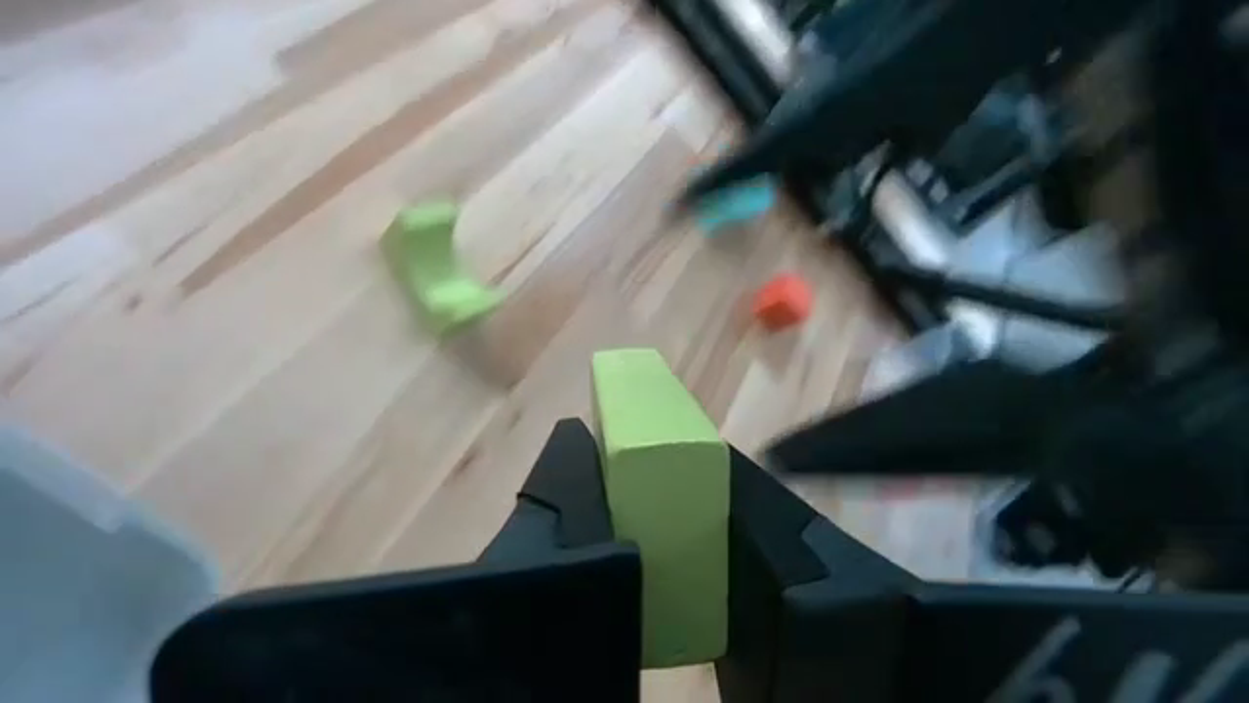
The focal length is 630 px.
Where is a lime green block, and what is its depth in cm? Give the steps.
Position in the image: (449, 295)
Endpoints: (408, 207), (466, 322)
Size in pixels = √((466 − 408)² + (322 − 207)²) = 129 px
Physical size ≈ 6.4 cm
Distance = focal length × physical size ÷ size in pixels = 630 × 6.4 ÷ 129 = 31.3 cm
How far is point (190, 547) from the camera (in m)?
0.24
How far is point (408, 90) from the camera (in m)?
0.37
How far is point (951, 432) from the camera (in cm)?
11.6
